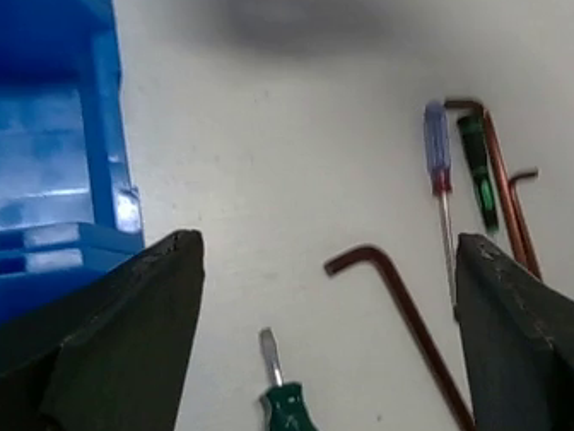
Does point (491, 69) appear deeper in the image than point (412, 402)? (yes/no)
yes
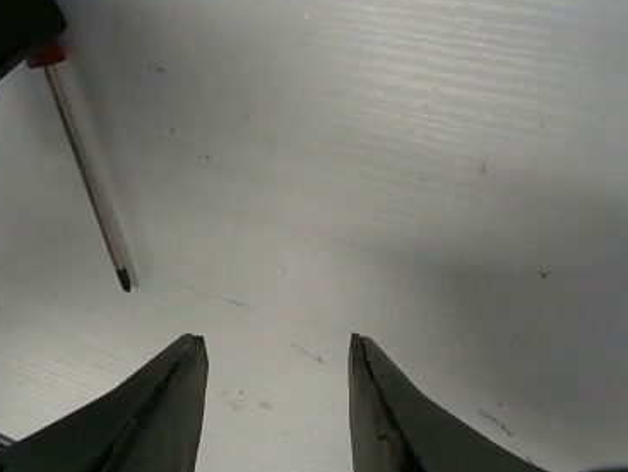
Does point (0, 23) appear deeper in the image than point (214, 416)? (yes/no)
no
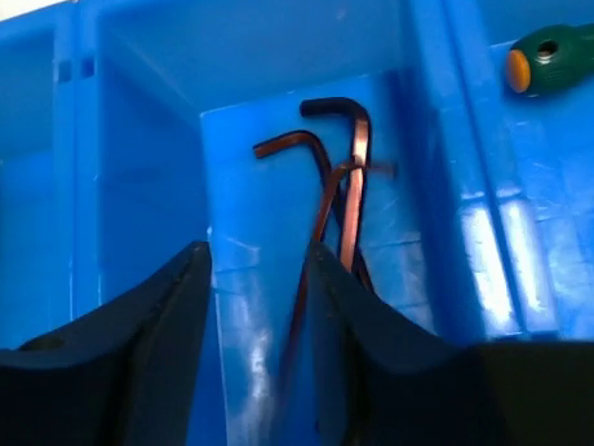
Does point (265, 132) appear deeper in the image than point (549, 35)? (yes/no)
yes
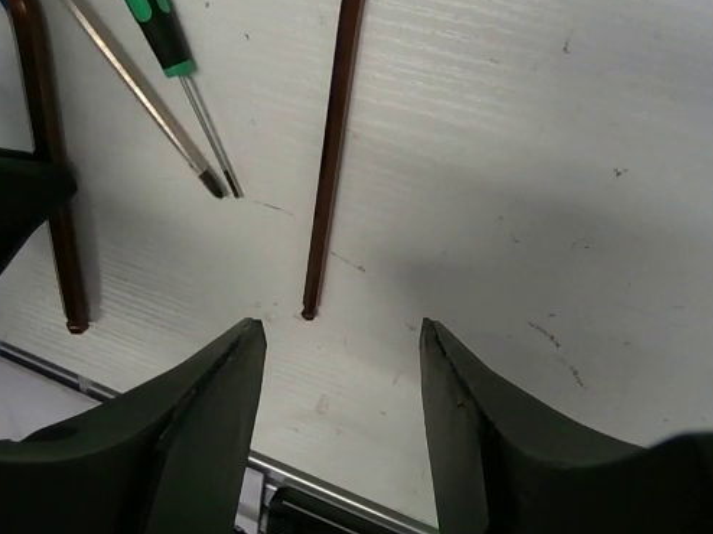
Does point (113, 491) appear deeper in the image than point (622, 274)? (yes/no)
no
